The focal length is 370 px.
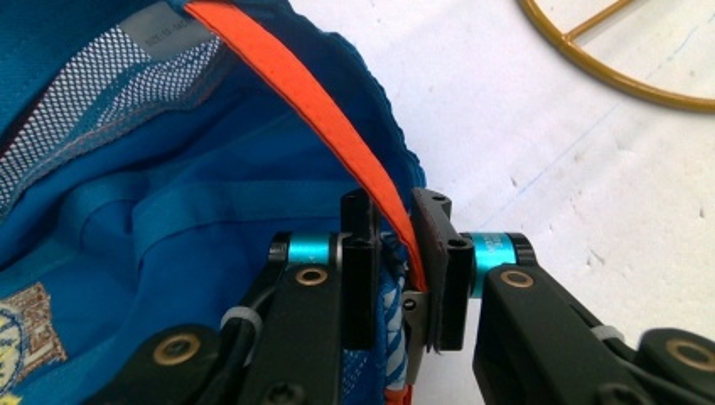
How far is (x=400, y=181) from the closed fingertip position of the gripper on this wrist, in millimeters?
17

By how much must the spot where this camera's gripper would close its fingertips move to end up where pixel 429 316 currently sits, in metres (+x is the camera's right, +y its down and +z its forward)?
(0.007, 0.019, -0.027)

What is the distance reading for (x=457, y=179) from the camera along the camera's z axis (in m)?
0.14

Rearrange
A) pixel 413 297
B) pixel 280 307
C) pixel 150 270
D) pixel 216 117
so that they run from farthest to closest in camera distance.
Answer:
pixel 216 117
pixel 150 270
pixel 413 297
pixel 280 307

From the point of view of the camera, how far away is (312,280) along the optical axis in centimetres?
6.8

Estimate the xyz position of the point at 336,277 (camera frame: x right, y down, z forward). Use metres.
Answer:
(-0.004, 0.014, 0.069)

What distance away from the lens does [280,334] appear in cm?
5.5

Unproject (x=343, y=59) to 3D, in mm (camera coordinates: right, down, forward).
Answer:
(-4, -40, 102)

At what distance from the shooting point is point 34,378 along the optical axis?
10.0cm

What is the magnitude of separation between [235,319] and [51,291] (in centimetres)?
9.0

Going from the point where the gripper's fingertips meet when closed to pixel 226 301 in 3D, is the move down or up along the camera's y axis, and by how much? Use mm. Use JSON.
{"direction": "down", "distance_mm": 22}

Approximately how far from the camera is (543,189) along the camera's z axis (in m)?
0.14

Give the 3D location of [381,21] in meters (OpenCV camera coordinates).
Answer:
(0.011, -0.084, 0.170)

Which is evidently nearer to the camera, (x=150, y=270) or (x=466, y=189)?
(x=150, y=270)

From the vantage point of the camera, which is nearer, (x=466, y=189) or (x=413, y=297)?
(x=413, y=297)

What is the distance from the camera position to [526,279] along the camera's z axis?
70 millimetres

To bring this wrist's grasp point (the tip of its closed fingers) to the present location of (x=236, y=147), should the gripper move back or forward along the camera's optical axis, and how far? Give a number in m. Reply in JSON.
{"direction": "forward", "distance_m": 0.022}

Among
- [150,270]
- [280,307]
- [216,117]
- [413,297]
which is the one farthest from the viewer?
[216,117]

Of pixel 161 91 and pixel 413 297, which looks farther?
pixel 161 91

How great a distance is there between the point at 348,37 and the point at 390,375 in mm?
142

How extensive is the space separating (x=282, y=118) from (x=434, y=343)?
9.8cm

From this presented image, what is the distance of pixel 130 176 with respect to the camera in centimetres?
12.7

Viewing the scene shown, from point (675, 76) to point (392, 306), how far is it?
0.17 metres

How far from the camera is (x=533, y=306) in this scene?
0.203 ft

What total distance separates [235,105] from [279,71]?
3.09 inches

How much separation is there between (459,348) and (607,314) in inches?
3.13

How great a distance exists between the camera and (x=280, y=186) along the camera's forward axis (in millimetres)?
127
